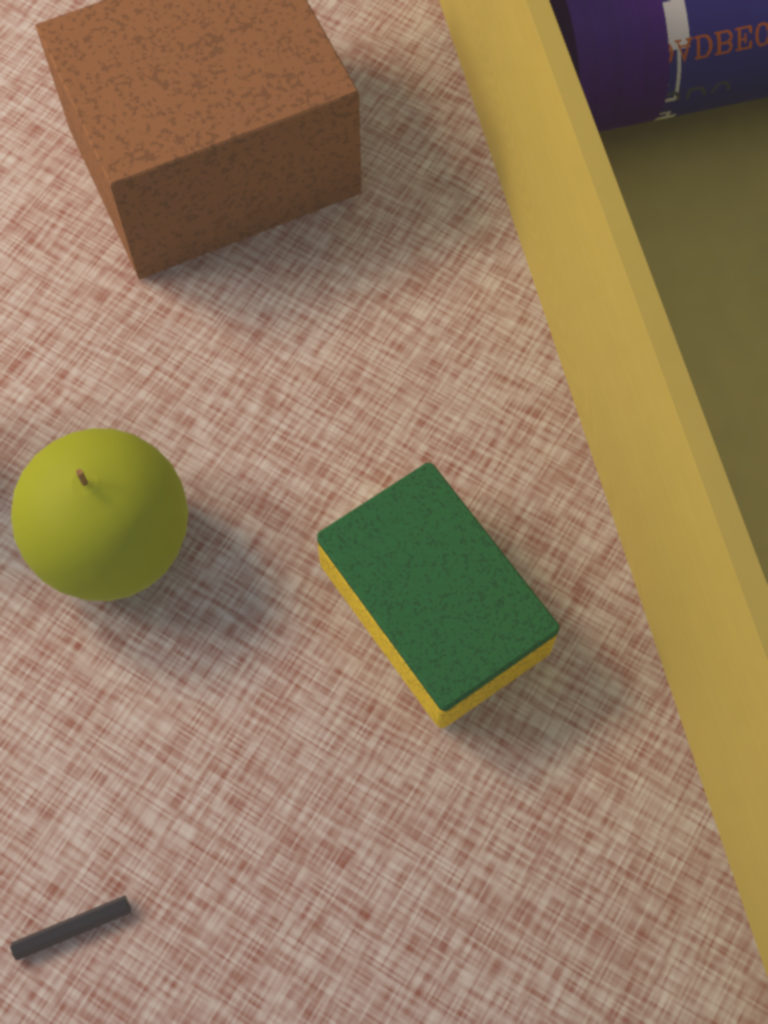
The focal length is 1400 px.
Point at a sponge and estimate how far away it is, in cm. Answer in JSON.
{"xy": [436, 594], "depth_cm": 53.5}
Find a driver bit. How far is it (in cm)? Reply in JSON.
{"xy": [70, 927], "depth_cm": 51.5}
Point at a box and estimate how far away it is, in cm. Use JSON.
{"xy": [204, 118], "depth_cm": 57.3}
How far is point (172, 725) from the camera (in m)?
0.550
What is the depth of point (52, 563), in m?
0.525
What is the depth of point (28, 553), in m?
0.531
